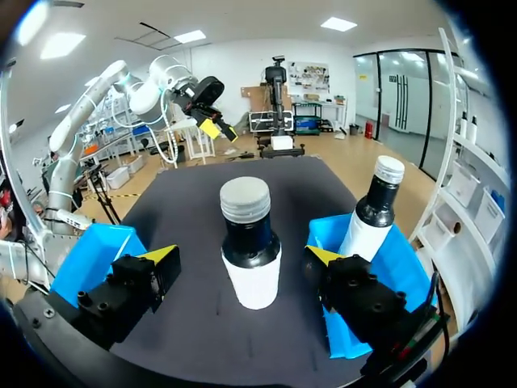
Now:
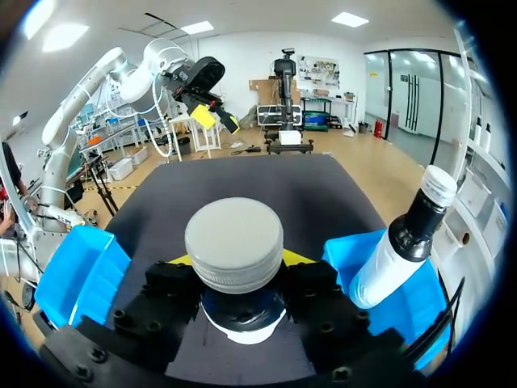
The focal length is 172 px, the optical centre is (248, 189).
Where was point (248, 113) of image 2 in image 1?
[240, 120]
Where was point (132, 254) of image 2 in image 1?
[148, 249]
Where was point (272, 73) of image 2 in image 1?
[263, 81]
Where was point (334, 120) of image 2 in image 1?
[325, 123]
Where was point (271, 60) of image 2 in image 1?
[262, 67]
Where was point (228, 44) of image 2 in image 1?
[220, 53]
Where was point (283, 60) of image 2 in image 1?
[273, 67]
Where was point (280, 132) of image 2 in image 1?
[272, 138]
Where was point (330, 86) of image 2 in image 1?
[321, 91]
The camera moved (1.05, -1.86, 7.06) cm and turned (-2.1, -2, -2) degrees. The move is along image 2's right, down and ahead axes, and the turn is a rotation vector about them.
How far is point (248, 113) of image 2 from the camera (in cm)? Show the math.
Same point in image 1: (240, 120)
Lens distortion: too large to triangulate
Estimated depth ≈ 383.2 cm
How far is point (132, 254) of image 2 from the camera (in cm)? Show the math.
Same point in image 1: (148, 249)
Lens distortion: too large to triangulate
Estimated depth ≈ 27.0 cm
